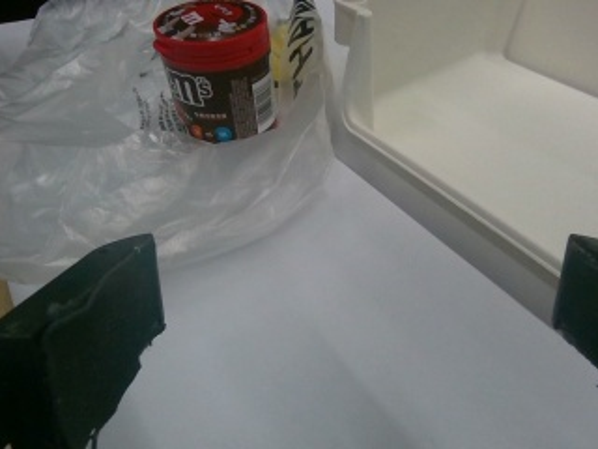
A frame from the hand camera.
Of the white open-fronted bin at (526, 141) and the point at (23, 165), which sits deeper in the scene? white open-fronted bin at (526, 141)
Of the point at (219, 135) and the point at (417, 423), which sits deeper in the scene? point at (219, 135)
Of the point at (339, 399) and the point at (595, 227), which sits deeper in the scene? point at (595, 227)
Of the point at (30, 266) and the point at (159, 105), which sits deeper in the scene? point at (159, 105)
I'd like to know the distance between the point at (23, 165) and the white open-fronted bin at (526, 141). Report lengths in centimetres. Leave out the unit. 29.3
